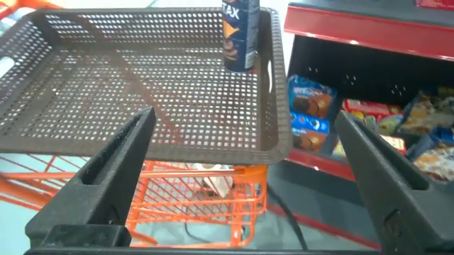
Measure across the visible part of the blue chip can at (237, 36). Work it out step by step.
Actual span ≈ 5.6 cm
Opposite edges: (223, 36), (257, 36)
Span in pixels = 257 − 223 = 34 px
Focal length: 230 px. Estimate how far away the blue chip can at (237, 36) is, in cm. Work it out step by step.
Depth = focal length × actual span / span in pixels = 230 × 5.6 / 34 = 37.9 cm
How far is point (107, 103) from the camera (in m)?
0.423
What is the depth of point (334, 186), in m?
0.984
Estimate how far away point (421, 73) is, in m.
0.573
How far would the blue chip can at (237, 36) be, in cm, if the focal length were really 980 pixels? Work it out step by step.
Depth = focal length × actual span / span in pixels = 980 × 5.6 / 34 = 161.4 cm
